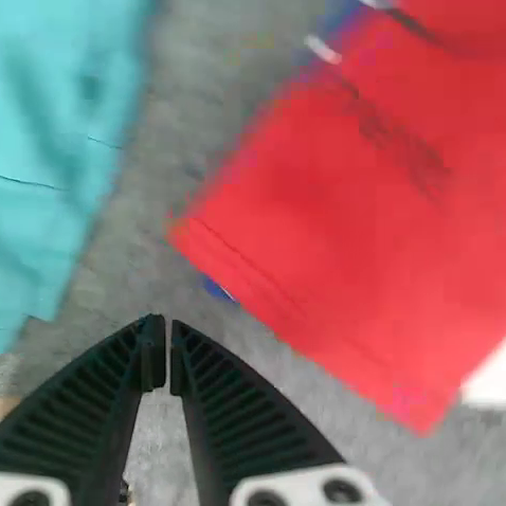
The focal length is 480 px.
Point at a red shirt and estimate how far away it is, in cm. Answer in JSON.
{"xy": [359, 210], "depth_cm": 17.6}
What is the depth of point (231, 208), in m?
0.185
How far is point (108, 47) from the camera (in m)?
0.205
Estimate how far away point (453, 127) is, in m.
0.168
